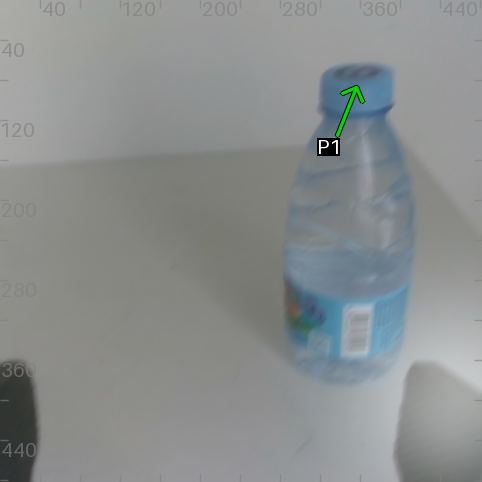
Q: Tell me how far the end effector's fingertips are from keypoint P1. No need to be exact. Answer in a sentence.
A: I estimate 0.19 m.
